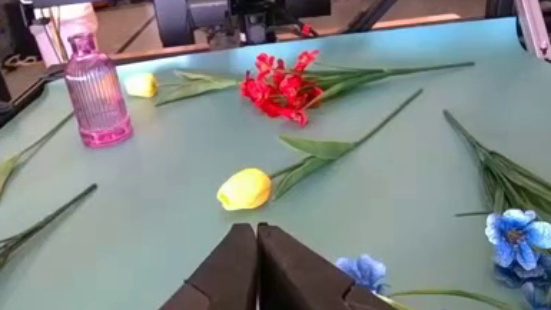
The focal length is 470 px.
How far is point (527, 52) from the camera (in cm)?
61.4
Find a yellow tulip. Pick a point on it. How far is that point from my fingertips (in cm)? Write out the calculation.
Where the fingertips would meet: at (257, 243), depth ≈ 11.0 cm
Yellow tulip: at (244, 193), depth ≈ 38.1 cm
Forward = object depth - fingertip depth = 38.1 - 11.0 = 27.1 cm
Right of the fingertips ≈ 1.4 cm
Down from the fingertips ≈ 0.6 cm
Total distance = √(forward² + right² + down²) = √(27.1² + 1.4² + 0.6²) = 27.1 cm
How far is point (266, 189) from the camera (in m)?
0.391
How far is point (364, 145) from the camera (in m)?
0.463
